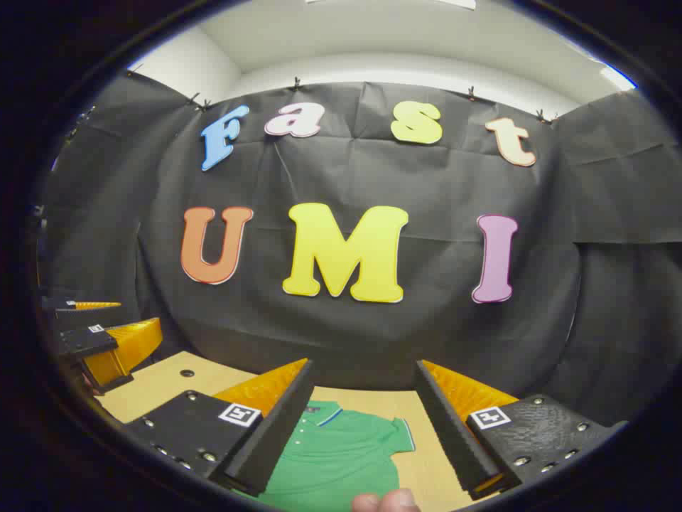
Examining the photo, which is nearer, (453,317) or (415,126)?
(453,317)

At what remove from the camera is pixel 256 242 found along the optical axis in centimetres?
68.3

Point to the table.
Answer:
(159, 384)

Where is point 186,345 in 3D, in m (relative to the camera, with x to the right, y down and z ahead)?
(-0.629, 0.389, 0.679)

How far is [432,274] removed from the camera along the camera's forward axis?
61.4 centimetres

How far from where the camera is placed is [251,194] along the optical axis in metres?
0.706

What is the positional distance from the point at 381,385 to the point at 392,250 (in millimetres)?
490

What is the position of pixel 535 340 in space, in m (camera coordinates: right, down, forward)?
(0.681, 0.341, 0.531)

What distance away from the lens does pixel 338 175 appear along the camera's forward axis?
0.693 metres

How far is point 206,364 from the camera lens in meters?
0.634

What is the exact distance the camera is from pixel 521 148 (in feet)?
2.041

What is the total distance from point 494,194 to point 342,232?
53.6 centimetres

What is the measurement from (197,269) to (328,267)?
47.6 centimetres

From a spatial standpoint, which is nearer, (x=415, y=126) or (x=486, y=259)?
(x=486, y=259)

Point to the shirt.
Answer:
(329, 454)

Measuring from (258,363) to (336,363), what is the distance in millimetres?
265

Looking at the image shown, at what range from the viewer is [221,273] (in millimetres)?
680

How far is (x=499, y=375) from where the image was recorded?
548 millimetres
